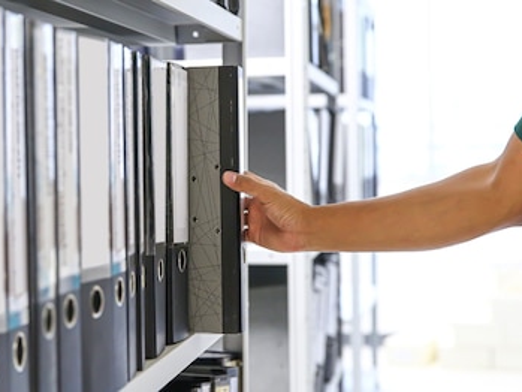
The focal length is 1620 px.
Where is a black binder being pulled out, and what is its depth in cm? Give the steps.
Position in the image: (214, 201)
Endpoints: (217, 66), (217, 332)
Span in pixels = 332 - 66 = 266 px
True span ≈ 29.6 cm
Depth = focal length × true span / span in pixels = 1620 × 29.6 / 266 = 180.3 cm
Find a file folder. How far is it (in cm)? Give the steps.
Position in the image: (117, 214)
Endpoints: (117, 44), (120, 385)
Span in pixels = √((120 - 117)² + (385 - 44)²) = 341 px
True span ≈ 31.8 cm
Depth = focal length × true span / span in pixels = 1620 × 31.8 / 341 = 151.1 cm
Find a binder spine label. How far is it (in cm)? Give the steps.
Position in the image: (17, 171)
Endpoints: (11, 12), (17, 326)
Span in pixels = √((17 - 11)² + (326 - 12)²) = 314 px
True span ≈ 25.1 cm
Depth = focal length × true span / span in pixels = 1620 × 25.1 / 314 = 129.5 cm
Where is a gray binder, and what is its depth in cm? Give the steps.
Position in the image: (132, 214)
Endpoints: (126, 47), (132, 376)
Span in pixels = √((132 - 126)² + (376 - 47)²) = 329 px
True span ≈ 31.7 cm
Depth = focal length × true span / span in pixels = 1620 × 31.7 / 329 = 156.1 cm
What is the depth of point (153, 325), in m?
1.672
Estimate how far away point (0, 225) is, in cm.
126.7
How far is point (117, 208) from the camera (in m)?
1.505
